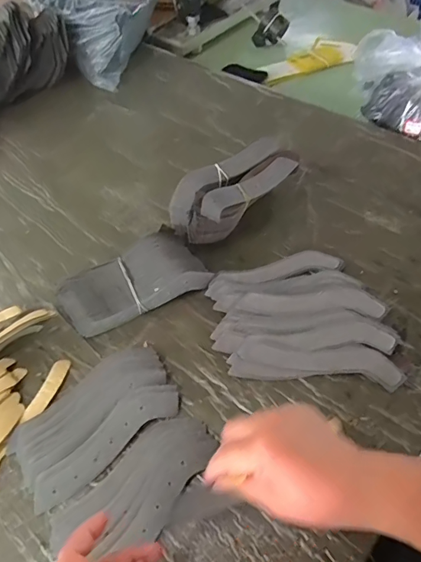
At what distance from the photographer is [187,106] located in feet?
2.58

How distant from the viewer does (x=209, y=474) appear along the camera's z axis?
0.35 meters

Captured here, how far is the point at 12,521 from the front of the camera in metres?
0.41

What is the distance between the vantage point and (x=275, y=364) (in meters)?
0.47

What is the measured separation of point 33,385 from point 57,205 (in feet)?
0.95

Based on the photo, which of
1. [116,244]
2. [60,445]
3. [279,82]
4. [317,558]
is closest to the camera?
[317,558]

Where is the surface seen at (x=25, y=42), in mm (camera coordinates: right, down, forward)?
(-328, -422, 786)

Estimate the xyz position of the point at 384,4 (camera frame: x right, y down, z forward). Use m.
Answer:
(0.513, -0.817, 1.310)

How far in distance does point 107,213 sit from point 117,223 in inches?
1.09

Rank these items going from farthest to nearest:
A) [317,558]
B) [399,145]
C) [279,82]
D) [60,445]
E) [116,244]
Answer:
[279,82], [399,145], [116,244], [60,445], [317,558]

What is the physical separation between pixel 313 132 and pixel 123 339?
17.56 inches

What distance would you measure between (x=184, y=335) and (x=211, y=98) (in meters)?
0.48

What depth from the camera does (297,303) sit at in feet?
1.67

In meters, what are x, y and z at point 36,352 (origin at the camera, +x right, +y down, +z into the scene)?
(-0.201, 0.083, 0.514)

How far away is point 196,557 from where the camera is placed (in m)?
0.38

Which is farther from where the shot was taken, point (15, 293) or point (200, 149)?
point (200, 149)

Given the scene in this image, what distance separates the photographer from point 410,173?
0.63 metres

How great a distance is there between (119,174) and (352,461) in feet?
1.76

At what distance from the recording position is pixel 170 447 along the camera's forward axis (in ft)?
1.40

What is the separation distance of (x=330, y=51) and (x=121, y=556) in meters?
0.97

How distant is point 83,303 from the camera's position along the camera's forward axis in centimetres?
51.9

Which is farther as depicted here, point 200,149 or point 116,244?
point 200,149

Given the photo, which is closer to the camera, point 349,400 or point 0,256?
point 349,400
